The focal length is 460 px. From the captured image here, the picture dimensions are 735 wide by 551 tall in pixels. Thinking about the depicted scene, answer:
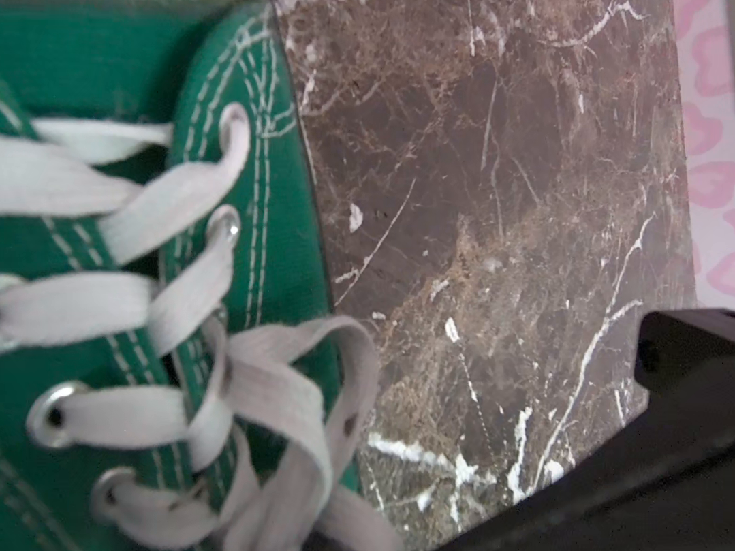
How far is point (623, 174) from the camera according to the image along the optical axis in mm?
361

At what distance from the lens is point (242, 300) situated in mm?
88

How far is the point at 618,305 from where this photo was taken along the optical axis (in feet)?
1.159

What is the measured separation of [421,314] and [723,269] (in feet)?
1.935

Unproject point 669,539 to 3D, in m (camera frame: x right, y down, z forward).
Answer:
(0.042, 0.035, 0.068)

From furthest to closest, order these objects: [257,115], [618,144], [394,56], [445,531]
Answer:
1. [618,144]
2. [445,531]
3. [394,56]
4. [257,115]

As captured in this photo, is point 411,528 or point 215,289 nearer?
point 215,289

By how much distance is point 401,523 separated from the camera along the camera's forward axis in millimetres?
170

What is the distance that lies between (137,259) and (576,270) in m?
0.277

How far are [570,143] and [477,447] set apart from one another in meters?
0.181

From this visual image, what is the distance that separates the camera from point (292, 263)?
98 mm

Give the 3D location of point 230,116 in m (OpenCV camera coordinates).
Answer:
(-0.024, -0.026, 0.077)

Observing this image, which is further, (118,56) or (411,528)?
(411,528)

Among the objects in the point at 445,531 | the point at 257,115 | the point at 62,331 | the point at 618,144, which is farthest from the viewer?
the point at 618,144

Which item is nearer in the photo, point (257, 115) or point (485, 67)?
point (257, 115)

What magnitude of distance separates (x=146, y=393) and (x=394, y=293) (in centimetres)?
10.8

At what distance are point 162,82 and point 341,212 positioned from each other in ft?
0.273

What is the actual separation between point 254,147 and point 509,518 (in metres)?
0.076

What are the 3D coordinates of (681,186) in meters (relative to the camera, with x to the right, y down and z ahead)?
(0.330, -0.088, 0.509)

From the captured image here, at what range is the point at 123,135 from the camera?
0.063 meters

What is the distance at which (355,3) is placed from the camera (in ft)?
0.494

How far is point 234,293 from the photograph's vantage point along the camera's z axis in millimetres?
86

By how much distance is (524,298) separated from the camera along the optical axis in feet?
0.790
